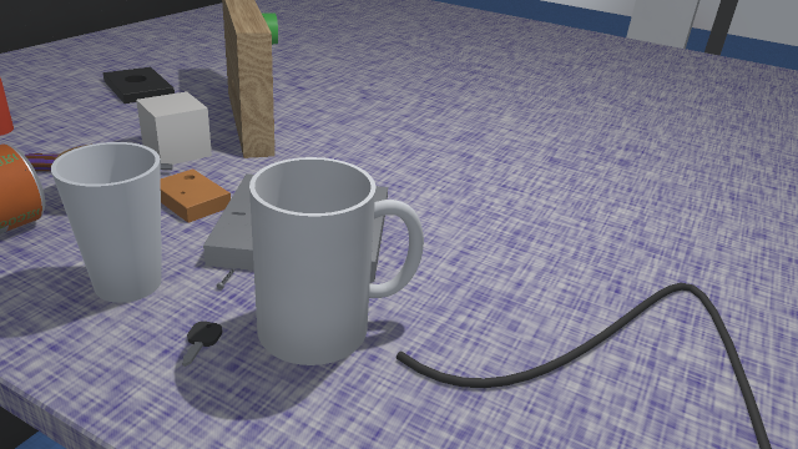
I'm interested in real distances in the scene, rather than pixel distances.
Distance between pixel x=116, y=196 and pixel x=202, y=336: 4.2 inches
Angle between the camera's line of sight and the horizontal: 31 degrees
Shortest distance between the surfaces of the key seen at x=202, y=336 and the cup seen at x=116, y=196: 2.1 inches
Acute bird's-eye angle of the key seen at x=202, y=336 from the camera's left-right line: 80 degrees
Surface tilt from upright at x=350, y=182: 0 degrees
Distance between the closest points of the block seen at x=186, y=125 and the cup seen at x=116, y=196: 6.5 inches
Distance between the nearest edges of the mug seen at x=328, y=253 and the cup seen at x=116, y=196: 2.9 inches
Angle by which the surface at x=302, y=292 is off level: 90 degrees
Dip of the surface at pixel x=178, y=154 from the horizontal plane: 90 degrees
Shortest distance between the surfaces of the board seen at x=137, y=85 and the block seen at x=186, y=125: 5.0 inches
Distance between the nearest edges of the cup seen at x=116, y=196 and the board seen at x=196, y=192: 2.6 inches
